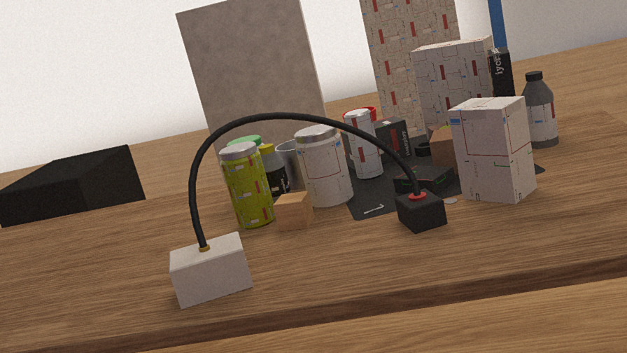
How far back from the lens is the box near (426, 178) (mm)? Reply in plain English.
Looks like 1035 millimetres.
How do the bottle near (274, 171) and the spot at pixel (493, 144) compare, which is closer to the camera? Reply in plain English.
That would be the spot at pixel (493, 144).
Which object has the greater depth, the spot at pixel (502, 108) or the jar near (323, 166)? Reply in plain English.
That would be the jar near (323, 166).
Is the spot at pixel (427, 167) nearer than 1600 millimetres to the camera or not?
Yep.
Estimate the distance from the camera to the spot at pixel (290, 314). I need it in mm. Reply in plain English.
It's about 776 millimetres away.
